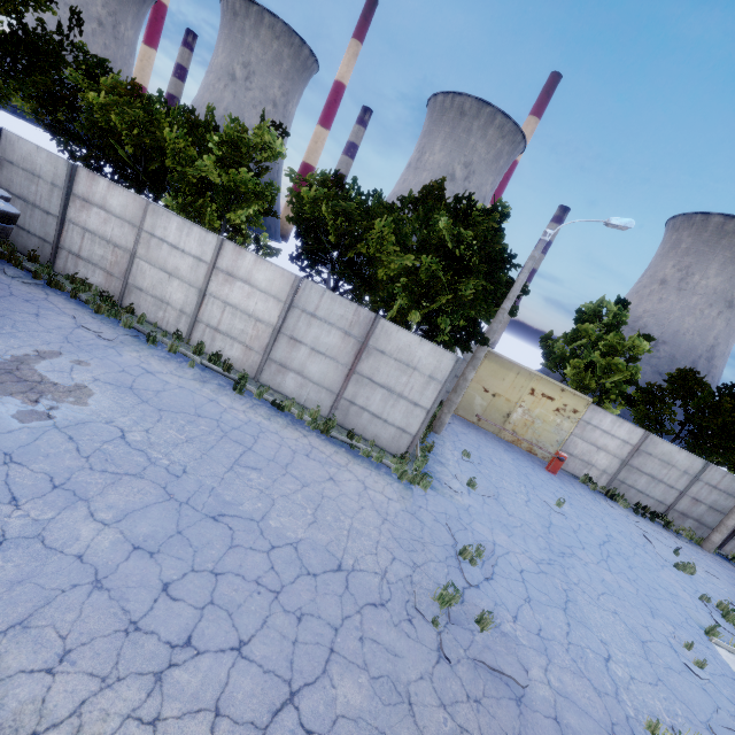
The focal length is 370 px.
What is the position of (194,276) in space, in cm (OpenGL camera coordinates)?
(-560, 296, -1191)

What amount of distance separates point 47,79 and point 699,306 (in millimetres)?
99490

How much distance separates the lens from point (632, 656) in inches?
314

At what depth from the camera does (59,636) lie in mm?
3965

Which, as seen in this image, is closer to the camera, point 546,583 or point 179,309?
point 546,583

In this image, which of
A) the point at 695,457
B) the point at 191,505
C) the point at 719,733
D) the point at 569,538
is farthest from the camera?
the point at 695,457

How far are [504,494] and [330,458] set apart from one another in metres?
6.89

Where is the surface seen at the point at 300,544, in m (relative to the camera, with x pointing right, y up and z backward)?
(-1.21, -3.21, -6.64)

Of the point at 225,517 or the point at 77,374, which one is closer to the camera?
the point at 225,517

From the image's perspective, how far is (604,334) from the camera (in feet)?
102

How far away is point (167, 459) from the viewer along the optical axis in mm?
7086

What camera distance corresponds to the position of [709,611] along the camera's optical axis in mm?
11711

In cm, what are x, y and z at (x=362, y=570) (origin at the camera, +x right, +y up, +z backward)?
(-10, -373, -676)

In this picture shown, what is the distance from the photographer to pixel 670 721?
676 centimetres

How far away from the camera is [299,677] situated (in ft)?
15.3

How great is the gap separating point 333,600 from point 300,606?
609 millimetres

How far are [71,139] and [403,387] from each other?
2057cm

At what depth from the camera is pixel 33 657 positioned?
3.73m

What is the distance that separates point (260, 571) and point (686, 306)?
9751 cm

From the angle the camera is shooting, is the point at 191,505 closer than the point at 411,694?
No

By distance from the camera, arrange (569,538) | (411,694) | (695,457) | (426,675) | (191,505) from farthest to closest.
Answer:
(695,457)
(569,538)
(191,505)
(426,675)
(411,694)

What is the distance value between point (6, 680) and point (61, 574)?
1.14 metres

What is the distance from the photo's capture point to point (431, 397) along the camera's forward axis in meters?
11.2
